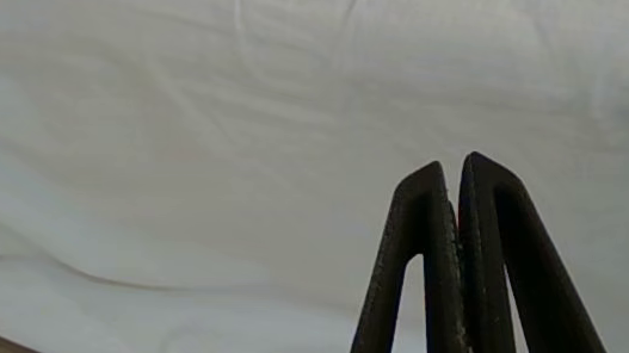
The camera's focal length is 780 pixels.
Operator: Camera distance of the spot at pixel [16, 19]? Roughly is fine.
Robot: about 15 in
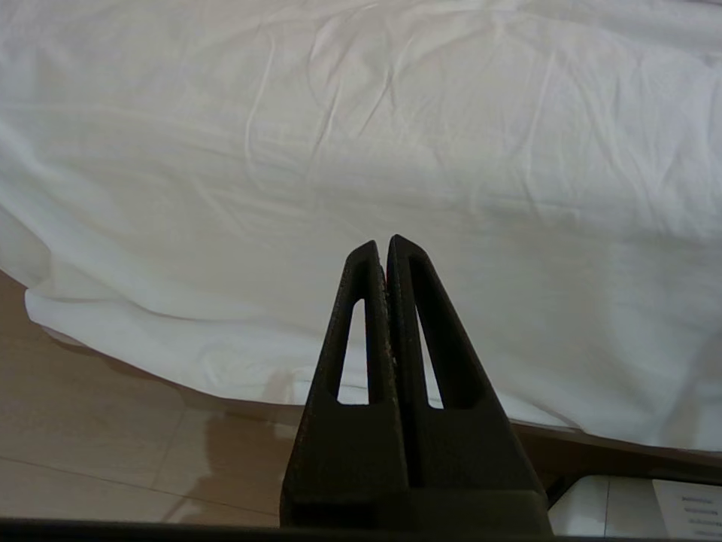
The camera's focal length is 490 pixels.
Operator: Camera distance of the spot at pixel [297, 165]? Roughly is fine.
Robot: about 13 in
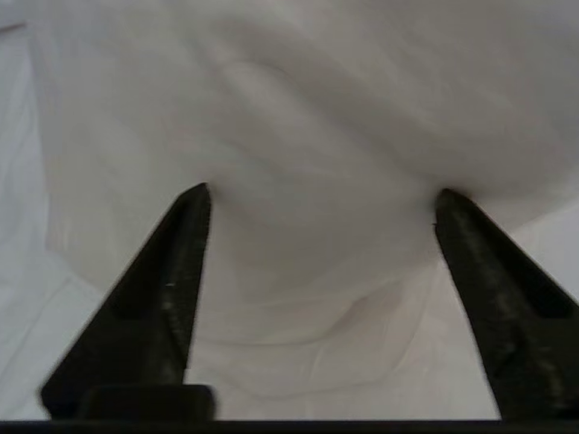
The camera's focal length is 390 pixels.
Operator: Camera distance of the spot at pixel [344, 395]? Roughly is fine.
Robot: about 8 in
